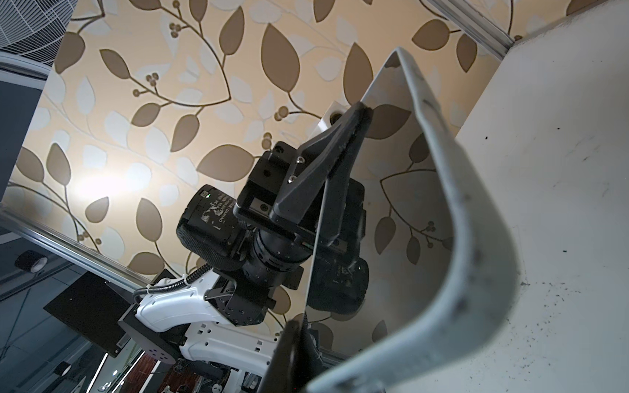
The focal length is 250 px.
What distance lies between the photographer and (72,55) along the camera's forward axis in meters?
0.607

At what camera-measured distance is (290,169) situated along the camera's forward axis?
189mm

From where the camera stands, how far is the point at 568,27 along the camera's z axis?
450mm

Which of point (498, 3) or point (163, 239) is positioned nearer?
point (498, 3)

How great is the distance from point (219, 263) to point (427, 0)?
751mm

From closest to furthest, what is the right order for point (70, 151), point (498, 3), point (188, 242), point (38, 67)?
point (188, 242) → point (498, 3) → point (70, 151) → point (38, 67)

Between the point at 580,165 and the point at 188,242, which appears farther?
the point at 580,165

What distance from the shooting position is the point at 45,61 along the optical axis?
1667 millimetres

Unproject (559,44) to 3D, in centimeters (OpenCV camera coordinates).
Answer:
(45.3, -26.5, 44.8)

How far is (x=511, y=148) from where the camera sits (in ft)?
1.409

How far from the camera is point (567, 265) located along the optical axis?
0.272m

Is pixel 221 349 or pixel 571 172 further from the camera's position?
pixel 221 349

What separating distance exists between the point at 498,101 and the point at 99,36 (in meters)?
0.939

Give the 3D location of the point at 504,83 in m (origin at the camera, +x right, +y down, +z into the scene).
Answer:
(0.421, -0.235, 0.540)

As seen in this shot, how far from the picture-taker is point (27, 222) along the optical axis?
0.674m

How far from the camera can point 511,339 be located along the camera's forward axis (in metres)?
0.286

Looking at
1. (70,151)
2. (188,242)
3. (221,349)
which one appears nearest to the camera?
(188,242)

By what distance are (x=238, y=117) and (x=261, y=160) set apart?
0.507 metres

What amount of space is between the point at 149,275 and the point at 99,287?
0.579 feet

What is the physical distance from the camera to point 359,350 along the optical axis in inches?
3.23

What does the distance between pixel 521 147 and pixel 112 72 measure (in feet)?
2.959

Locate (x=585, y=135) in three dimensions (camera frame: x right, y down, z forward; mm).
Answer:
(358, -75, 321)

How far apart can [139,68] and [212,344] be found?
2.066ft
